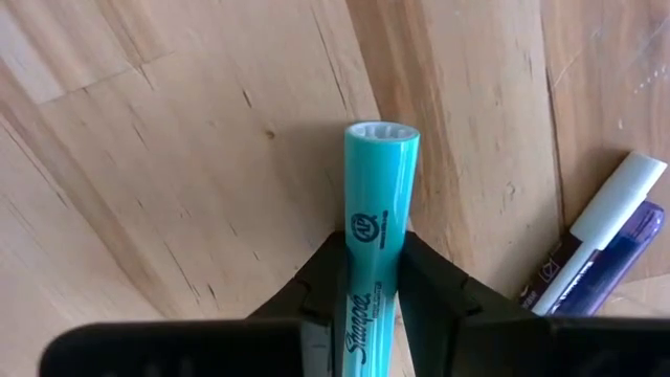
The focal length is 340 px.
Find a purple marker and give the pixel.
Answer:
(618,257)

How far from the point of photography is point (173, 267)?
90 mm

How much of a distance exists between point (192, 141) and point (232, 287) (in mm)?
43

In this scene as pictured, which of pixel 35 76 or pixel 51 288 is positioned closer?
pixel 35 76

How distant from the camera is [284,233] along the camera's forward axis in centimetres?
9.2

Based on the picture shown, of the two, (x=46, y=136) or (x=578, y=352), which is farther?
(x=46, y=136)

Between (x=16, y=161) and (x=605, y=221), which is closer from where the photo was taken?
(x=16, y=161)

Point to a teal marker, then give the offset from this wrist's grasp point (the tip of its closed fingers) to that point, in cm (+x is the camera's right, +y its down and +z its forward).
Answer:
(378, 219), offset (-0.2, -1.2, -3.1)

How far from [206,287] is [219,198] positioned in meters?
0.028

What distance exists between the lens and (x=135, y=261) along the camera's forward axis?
88 mm

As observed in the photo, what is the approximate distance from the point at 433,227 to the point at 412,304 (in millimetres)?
27

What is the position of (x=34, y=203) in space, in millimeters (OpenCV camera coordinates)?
(-72, 3, 78)

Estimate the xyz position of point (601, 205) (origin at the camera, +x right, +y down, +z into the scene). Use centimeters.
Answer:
(7.5, 0.5, 9.6)

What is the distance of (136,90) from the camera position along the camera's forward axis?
71mm

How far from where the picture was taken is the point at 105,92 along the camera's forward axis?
7.0 centimetres

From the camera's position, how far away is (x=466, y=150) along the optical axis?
8.9 cm

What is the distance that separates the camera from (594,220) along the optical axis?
9.7 centimetres

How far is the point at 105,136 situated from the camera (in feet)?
0.242

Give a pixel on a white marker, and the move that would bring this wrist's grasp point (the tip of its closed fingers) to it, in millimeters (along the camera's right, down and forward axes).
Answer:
(613, 199), offset (66, -16, -15)

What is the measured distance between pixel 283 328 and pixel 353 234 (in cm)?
4.7
